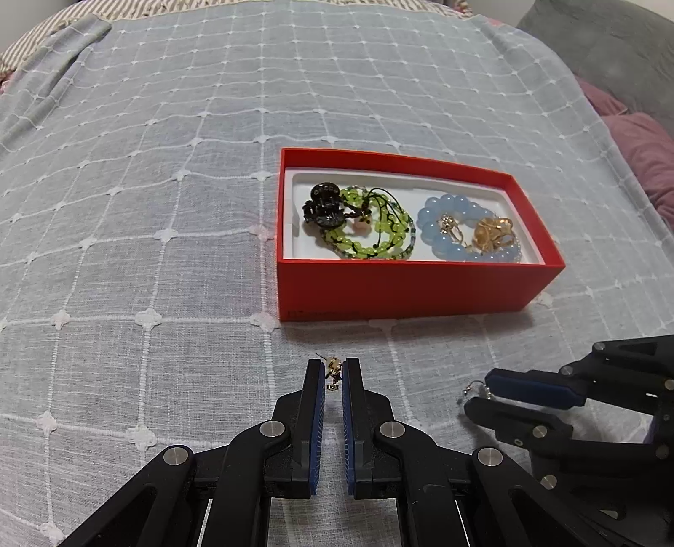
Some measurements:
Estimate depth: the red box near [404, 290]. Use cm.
16.1
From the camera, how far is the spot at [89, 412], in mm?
121
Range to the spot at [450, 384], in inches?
6.5
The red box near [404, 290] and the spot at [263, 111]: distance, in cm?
29.7
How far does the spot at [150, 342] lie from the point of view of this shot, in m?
0.153
